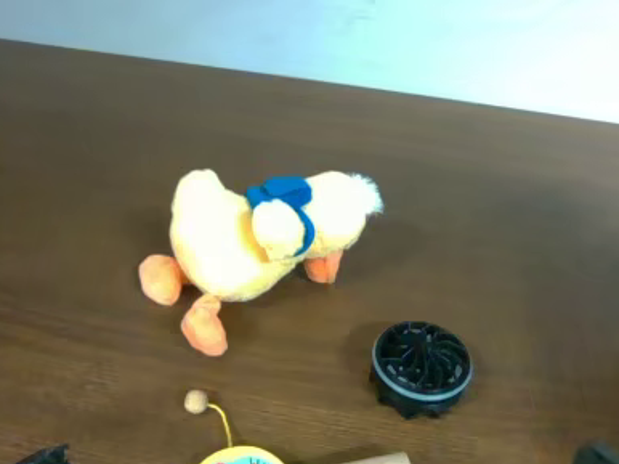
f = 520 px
[request] Does the black wheel toy measure less than 10 cm from side to side? (Y/N)
[reply] Y
[request] The black wheel toy is how far from the camera? Report lengths in cm. Roughly is fine. Tell me briefly.
[reply] 27 cm.
[request] Estimate the true distance between the yellow plush duck at (247, 235) and the black wheel toy at (422, 368). Report lengths in cm. Roughly is fine. Tell me briefly.
[reply] ~12 cm
